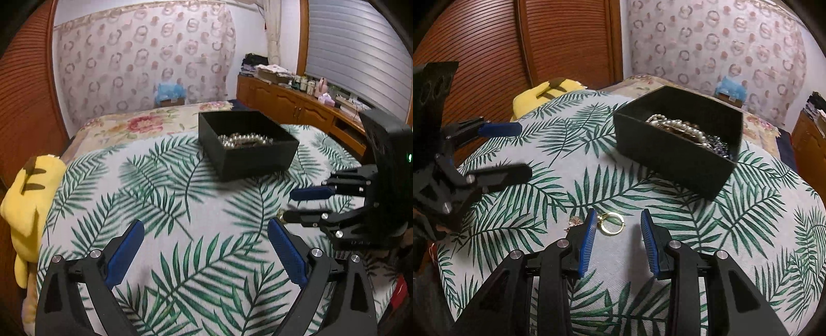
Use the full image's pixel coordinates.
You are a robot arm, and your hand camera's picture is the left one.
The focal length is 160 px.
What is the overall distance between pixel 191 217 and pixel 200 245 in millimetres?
35

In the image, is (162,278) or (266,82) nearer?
(162,278)

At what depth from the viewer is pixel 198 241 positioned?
155mm

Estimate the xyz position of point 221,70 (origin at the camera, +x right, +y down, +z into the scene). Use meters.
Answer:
(0.198, -1.407, 1.792)

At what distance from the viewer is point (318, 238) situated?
0.491 ft

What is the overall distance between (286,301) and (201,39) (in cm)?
227.1

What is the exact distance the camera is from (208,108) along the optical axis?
126.6 cm

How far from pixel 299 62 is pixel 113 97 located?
2.328m

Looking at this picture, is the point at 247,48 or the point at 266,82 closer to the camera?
the point at 266,82

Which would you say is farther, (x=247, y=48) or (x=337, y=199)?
(x=247, y=48)

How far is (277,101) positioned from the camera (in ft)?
4.765

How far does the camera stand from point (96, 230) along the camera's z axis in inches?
5.94

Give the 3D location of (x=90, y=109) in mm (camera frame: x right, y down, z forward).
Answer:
(-1465, -838, 1488)

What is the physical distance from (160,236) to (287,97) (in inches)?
66.29

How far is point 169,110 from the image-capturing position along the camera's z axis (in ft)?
3.975

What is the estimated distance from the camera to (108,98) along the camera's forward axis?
4.978ft

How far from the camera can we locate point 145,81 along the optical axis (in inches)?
62.89
